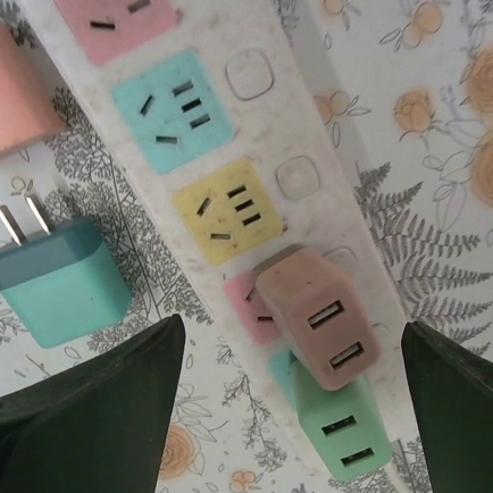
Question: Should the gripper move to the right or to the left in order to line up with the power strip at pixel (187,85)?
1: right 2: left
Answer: 2: left

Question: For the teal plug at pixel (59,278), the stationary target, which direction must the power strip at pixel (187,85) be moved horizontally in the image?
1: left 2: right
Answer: 1: left

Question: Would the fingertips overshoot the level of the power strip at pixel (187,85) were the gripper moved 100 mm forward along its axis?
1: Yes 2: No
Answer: 1: Yes

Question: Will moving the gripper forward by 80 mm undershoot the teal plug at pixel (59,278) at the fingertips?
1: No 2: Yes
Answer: 1: No

